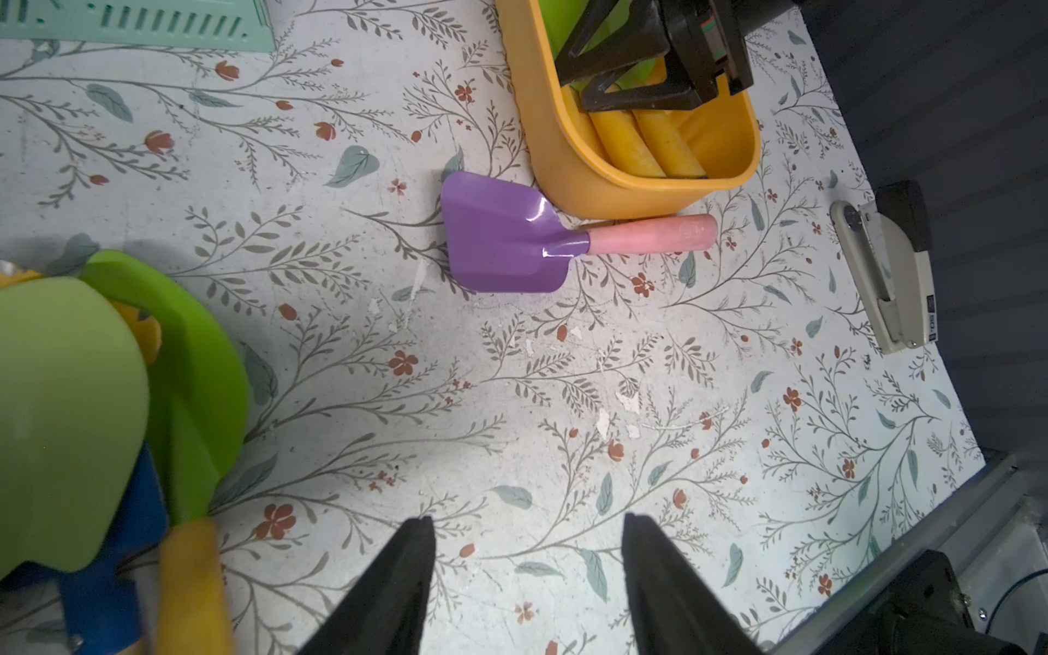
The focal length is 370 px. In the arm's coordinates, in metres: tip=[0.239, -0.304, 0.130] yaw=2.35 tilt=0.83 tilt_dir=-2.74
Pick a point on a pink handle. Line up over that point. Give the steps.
Pink handle: at (653, 235)
Going straight down, the gripper lands at: (442, 488)
Error right in the image: about 0.132 m
Error up in the image: about 0.154 m
Image right, in the arm's axes = (cos(yaw), sin(yaw)) = (cos(2.35), sin(2.35)) = (-0.703, 0.711)
Image up, in the arm's axes = (-sin(yaw), cos(yaw)) = (-0.711, -0.703)
Move = error right * image right + error up * image up = 0.132 * (-0.703, 0.711) + 0.154 * (-0.711, -0.703) = (-0.202, -0.014) m
New position = tip + move = (0.239, -0.304) + (-0.202, -0.014) = (0.037, -0.318) m
Length of the move = sqrt((-0.202)^2 + (-0.014)^2) = 0.202 m
Lined up already (within 0.02 m)? 0.202 >= 0.02, so no
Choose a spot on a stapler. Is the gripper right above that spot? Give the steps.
Stapler: at (891, 272)
Going straight down, the gripper lands at: (442, 488)
Error right in the image: about 0.408 m
Error up in the image: about 0.169 m
Image right, in the arm's axes = (cos(yaw), sin(yaw)) = (cos(2.35), sin(2.35)) = (-0.703, 0.711)
Image up, in the arm's axes = (-sin(yaw), cos(yaw)) = (-0.711, -0.703)
Move = error right * image right + error up * image up = 0.408 * (-0.703, 0.711) + 0.169 * (-0.711, -0.703) = (-0.407, 0.171) m
New position = tip + move = (0.239, -0.304) + (-0.407, 0.171) = (-0.168, -0.133) m
Length of the move = sqrt((-0.407)^2 + 0.171^2) = 0.441 m
Lined up (within 0.02 m)? 0.441 >= 0.02, so no
